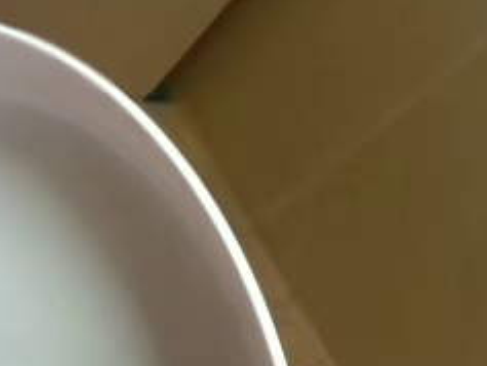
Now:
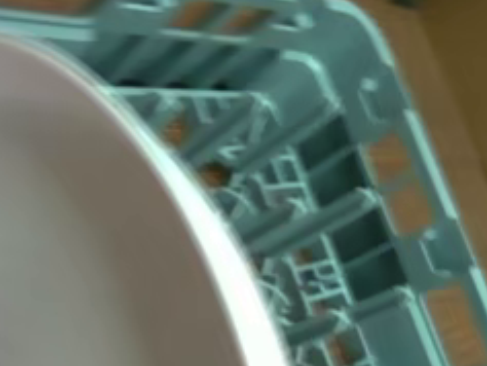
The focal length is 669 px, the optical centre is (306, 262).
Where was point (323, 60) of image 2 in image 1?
hidden
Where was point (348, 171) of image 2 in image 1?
hidden
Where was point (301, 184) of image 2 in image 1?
hidden
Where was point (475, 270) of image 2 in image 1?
hidden
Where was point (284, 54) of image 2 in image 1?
hidden
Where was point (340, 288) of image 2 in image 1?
out of view
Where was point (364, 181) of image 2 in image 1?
hidden
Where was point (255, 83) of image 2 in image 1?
out of view
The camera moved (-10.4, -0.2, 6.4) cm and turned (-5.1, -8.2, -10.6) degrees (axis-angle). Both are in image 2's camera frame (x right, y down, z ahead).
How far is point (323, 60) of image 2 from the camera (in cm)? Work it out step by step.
In image 1: hidden, so can't triangulate
Depth ≈ 38.8 cm
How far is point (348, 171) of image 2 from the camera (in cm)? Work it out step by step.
In image 1: hidden, so can't triangulate
Depth ≈ 39.4 cm
